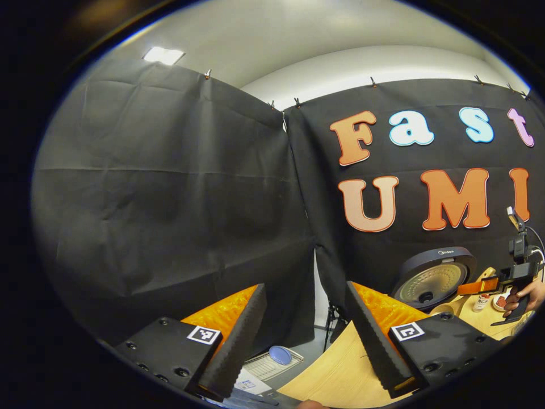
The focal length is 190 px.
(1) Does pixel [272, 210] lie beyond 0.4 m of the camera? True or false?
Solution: True.
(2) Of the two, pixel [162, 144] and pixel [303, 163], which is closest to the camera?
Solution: pixel [162, 144]
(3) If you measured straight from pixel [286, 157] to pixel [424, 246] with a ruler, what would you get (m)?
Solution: Estimated: 0.983 m.
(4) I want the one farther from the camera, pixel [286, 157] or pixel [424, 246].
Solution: pixel [286, 157]
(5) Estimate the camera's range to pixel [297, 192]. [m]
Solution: Approximately 1.103 m.
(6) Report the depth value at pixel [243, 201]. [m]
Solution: Around 0.738 m.
